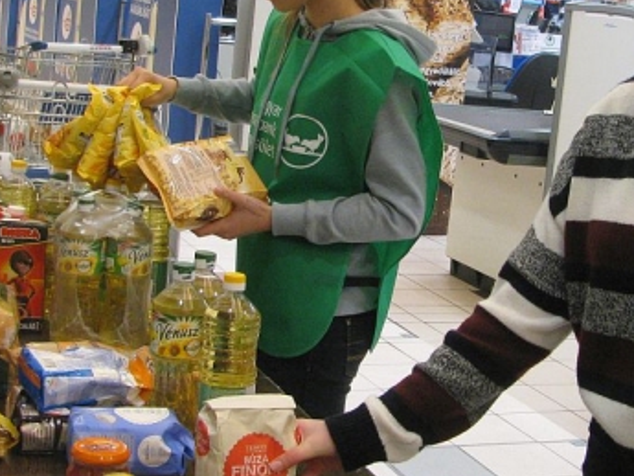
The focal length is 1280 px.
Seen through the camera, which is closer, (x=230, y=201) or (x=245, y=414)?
(x=245, y=414)

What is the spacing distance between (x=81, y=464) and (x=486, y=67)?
10.2m

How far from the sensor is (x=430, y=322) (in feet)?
21.2

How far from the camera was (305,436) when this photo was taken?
168 centimetres

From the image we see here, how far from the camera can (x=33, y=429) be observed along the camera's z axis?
191 cm

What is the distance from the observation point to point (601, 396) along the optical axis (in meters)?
1.46

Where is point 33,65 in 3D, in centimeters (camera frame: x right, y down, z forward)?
(-99, -61, 454)

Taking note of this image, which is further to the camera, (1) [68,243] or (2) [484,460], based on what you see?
(2) [484,460]

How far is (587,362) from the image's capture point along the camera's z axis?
1.48 metres

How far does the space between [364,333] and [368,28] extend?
0.57m

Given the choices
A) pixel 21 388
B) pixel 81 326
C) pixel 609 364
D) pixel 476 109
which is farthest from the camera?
pixel 476 109

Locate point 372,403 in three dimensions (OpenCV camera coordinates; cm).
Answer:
(7, 22, 169)

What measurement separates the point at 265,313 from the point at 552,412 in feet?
10.1

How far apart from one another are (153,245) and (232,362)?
57 centimetres

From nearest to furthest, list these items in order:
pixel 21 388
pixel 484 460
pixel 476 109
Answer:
pixel 21 388 → pixel 484 460 → pixel 476 109

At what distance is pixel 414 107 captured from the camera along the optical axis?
2311 millimetres

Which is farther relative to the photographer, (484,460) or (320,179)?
(484,460)

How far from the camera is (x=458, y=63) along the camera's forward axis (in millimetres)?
8809

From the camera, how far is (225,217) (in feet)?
7.40

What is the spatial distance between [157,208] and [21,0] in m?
11.3

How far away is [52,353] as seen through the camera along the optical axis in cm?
209

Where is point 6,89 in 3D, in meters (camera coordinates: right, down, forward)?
(-0.83, -0.40, 3.47)

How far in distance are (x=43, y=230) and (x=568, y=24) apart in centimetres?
396
